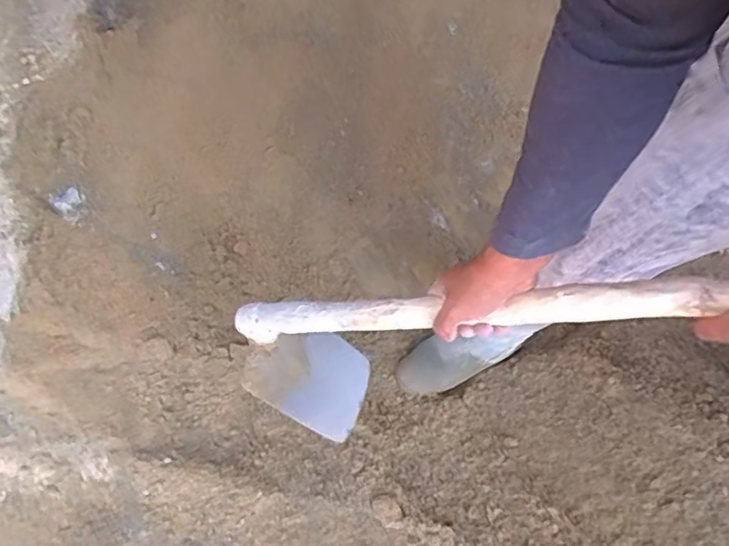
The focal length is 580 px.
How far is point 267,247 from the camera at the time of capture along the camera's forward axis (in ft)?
3.954

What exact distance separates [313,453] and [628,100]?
80.1 centimetres

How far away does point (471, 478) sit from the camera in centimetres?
100.8

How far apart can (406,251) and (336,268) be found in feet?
0.535

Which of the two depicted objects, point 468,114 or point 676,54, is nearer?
point 676,54

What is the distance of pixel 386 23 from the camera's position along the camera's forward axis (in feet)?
4.435

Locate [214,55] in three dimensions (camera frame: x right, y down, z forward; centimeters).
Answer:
(-30.3, -43.9, 115.0)

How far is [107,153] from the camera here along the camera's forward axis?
1027 millimetres

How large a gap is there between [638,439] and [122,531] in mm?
939

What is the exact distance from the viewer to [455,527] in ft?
3.064

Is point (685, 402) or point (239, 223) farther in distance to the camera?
point (239, 223)

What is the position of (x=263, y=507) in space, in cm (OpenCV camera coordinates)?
(-18.0, 41.7, 101.7)

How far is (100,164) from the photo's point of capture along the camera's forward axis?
1.022 metres

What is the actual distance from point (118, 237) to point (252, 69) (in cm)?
45.0

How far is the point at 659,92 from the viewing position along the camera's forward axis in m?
0.436

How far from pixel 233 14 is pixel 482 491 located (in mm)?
1040

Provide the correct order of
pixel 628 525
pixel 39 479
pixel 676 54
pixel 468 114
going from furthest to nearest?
pixel 468 114
pixel 39 479
pixel 628 525
pixel 676 54

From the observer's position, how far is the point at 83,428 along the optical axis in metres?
1.059

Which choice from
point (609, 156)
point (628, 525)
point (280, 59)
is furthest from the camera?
point (280, 59)

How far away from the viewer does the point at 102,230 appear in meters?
1.038

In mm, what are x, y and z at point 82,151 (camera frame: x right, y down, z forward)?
(-503, -217, 1003)

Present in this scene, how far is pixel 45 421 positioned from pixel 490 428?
831mm

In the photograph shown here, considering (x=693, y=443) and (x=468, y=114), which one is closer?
(x=693, y=443)
